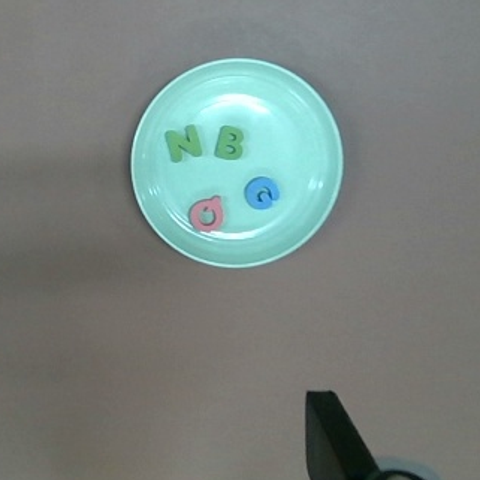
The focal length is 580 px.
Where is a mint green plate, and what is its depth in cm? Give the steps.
Pixel: (238, 151)
Edges: (130, 162), (341, 162)
Size in the image = 341 - 130 = 211 px
Actual size: about 19.9 cm
Depth = focal length * actual size / size in the image = 580 * 19.9 / 211 = 54.7 cm
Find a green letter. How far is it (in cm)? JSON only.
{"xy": [178, 144], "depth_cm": 56.0}
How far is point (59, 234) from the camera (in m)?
0.585
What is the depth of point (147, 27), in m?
0.546
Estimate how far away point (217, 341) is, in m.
0.603
